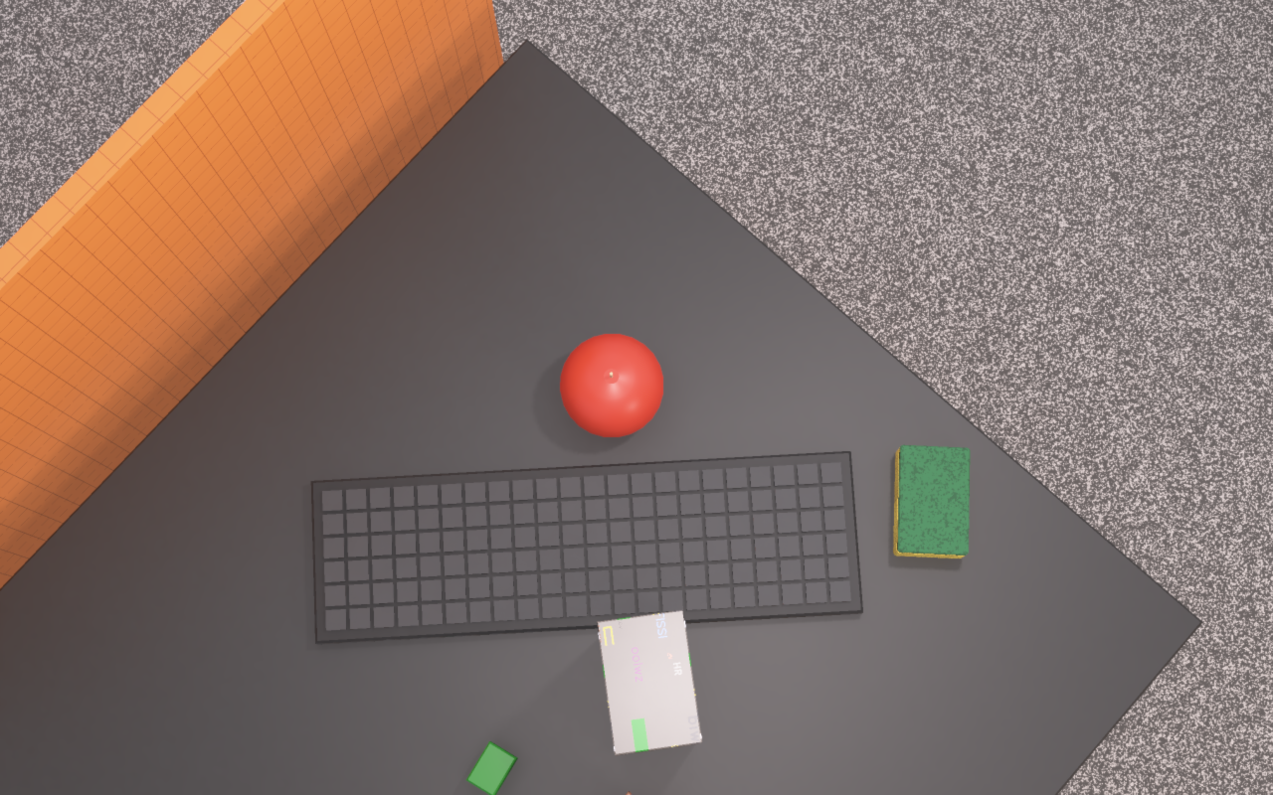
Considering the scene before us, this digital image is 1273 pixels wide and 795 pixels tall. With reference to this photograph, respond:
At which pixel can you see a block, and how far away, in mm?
(491, 768), 1533 mm

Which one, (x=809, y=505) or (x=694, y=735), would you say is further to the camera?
(x=809, y=505)

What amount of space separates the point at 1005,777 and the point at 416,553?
1.633 feet

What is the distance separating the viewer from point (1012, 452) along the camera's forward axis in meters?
2.322

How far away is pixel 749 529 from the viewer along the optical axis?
1574 mm

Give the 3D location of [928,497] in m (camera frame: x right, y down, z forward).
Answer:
(0.231, 0.079, 1.565)

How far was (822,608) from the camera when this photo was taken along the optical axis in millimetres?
1566

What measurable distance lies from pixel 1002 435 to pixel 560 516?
89.5cm

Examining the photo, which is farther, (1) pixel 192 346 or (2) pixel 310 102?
(1) pixel 192 346

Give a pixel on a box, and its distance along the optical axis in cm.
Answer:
(648,683), 140.4 cm

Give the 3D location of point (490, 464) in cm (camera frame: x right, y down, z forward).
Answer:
(-11.8, 5.4, 160.1)

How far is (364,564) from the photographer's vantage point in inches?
61.77

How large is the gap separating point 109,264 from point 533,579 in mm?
407

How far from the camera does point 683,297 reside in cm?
162.6

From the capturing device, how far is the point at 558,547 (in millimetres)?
1575

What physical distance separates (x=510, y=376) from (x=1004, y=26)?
1068 mm

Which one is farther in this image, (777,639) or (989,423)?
(989,423)

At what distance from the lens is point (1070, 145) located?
2.390 metres

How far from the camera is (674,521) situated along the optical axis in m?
1.576
